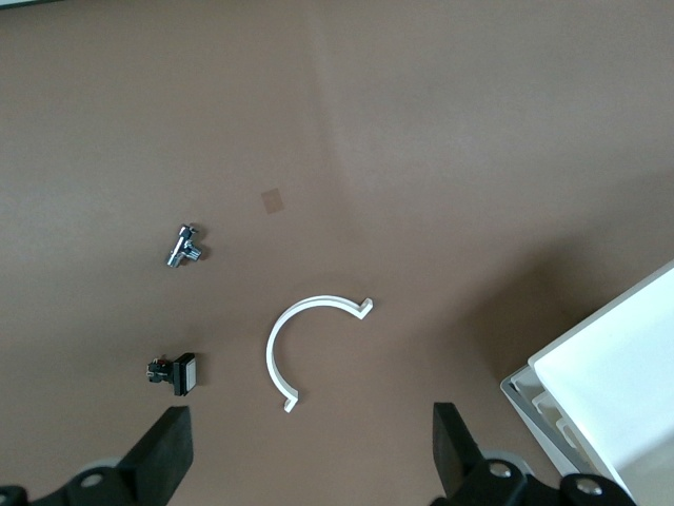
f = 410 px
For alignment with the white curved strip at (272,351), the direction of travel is left.
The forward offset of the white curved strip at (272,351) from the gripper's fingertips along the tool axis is 402 mm.
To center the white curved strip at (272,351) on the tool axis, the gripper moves 86 mm to the left and 105 mm down.
